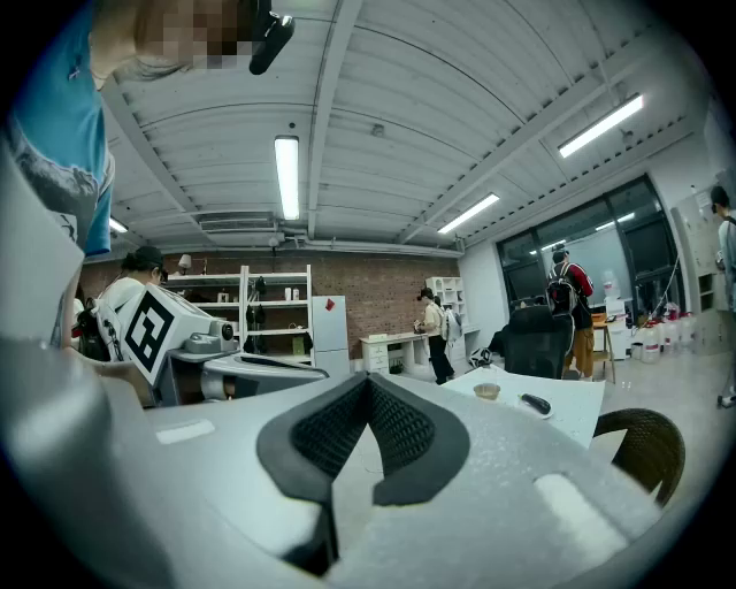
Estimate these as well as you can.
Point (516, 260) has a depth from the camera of 3.1 meters.
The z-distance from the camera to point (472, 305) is 3.9 meters.
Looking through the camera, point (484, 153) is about 1.5 meters away.
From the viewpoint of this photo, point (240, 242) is 2.6 meters away.
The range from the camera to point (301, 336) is 2.7 meters.
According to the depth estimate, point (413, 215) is 3.0 meters from the camera.
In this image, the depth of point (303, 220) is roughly 2.7 meters.
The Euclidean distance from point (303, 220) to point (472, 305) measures 4.1 meters.
